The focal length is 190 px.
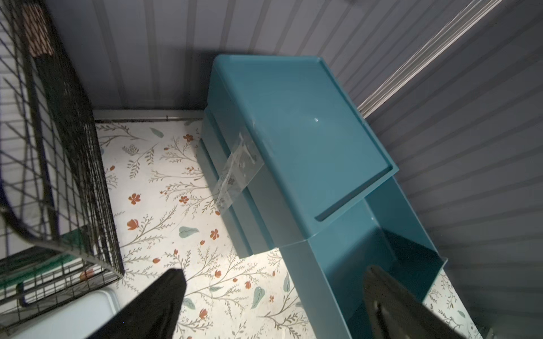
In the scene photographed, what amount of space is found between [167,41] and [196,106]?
0.490ft

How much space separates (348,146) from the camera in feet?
0.774

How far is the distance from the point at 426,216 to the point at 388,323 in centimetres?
73.1

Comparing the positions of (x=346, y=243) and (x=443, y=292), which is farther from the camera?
(x=443, y=292)

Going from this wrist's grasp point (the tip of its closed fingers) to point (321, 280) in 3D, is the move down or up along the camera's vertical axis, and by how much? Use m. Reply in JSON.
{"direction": "down", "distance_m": 0.042}

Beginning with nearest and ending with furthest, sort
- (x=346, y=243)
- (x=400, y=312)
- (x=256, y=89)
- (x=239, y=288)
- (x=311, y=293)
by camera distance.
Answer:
(x=400, y=312)
(x=311, y=293)
(x=256, y=89)
(x=346, y=243)
(x=239, y=288)

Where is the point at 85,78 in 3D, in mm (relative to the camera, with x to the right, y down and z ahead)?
(-309, -142, 317)

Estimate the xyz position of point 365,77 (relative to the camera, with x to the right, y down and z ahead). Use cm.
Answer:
(29.8, -27.0, 59.8)

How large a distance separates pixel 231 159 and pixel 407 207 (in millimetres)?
250

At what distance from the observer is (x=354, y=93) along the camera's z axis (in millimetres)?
655

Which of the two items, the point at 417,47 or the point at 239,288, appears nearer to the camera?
the point at 239,288

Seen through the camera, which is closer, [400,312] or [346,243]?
[400,312]

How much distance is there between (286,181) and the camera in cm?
17.6

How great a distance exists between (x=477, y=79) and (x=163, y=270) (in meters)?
0.823

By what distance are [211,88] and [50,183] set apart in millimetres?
164

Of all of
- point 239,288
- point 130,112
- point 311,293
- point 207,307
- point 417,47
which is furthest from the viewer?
point 417,47

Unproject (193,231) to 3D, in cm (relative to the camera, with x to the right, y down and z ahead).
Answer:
(-13.4, 10.1, 33.0)

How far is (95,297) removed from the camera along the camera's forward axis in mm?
230

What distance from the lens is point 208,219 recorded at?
348 mm

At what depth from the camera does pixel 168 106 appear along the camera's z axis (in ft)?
1.393

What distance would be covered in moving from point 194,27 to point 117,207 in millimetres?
297

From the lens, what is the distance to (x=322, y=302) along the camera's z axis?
0.176 metres

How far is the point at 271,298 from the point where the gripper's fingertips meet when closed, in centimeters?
29.0

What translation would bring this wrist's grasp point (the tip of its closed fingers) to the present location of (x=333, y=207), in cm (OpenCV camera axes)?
(6.0, -1.6, 9.0)

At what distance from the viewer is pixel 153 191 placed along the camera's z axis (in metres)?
0.329

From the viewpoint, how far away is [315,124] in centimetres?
22.8

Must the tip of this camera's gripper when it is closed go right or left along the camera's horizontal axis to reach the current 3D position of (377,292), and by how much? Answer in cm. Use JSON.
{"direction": "right", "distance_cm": 4.7}
